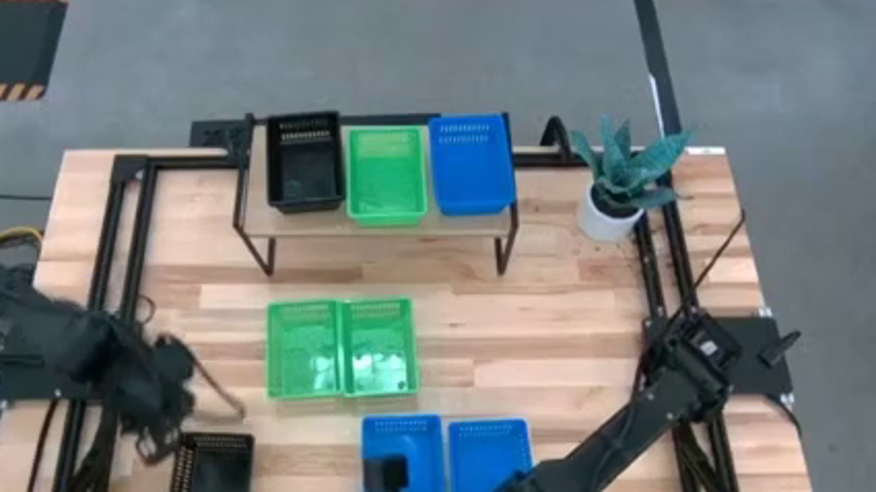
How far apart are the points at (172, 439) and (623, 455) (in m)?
0.508
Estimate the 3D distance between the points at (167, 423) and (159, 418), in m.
0.019
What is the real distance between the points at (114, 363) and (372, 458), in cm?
29.2
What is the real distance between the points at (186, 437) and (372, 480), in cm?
27.5
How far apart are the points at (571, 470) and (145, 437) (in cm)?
49.8
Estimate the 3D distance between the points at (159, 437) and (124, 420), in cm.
7.4
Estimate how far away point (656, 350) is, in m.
0.672
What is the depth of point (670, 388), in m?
0.608
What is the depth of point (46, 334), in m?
0.657
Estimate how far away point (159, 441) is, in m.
0.780
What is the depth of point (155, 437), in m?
0.783
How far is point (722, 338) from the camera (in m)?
0.881
